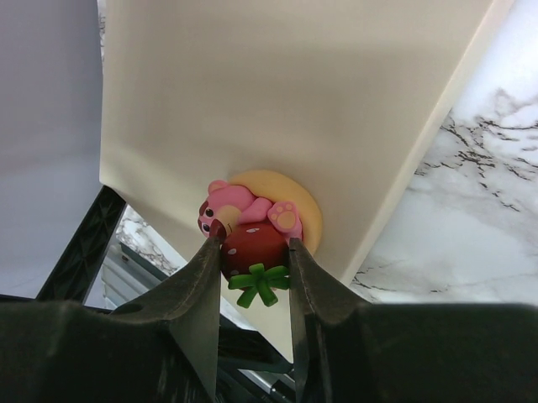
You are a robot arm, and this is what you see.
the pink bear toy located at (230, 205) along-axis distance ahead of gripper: 2cm
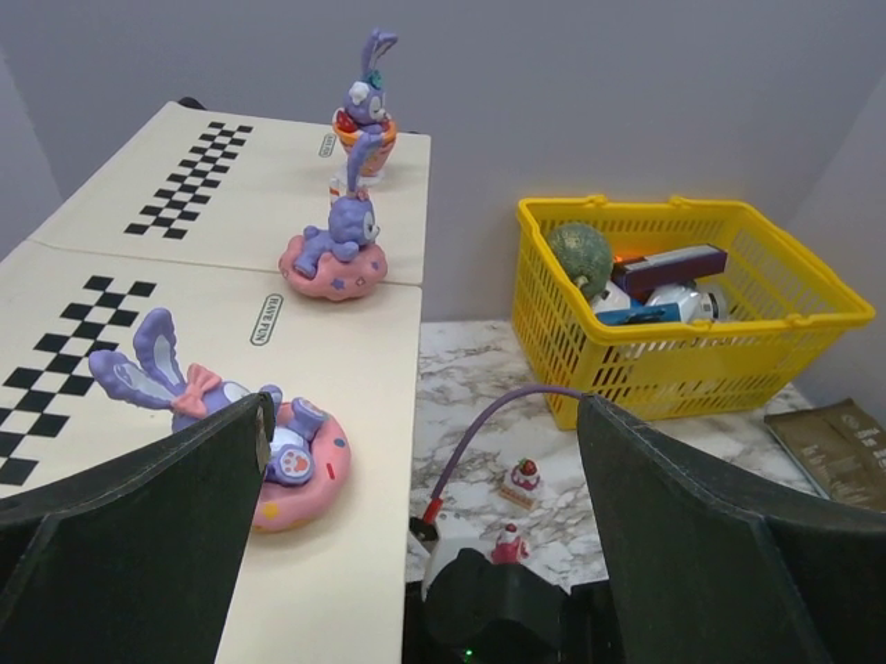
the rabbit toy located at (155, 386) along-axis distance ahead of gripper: 3cm
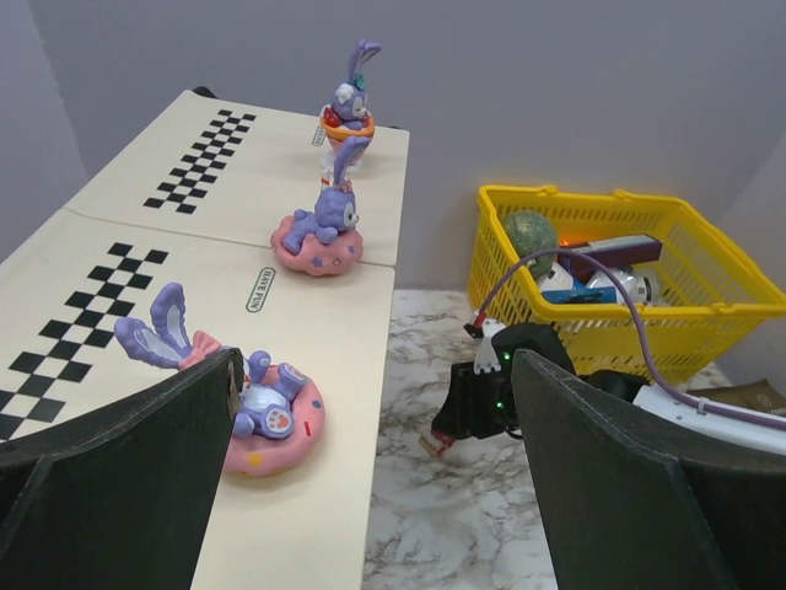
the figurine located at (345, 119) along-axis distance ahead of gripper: 30cm
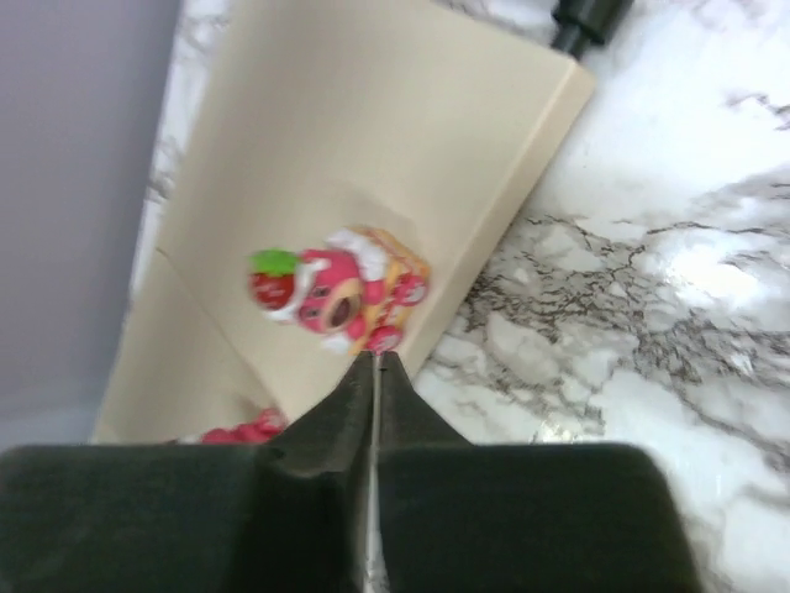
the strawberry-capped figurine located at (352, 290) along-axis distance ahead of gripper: 5cm
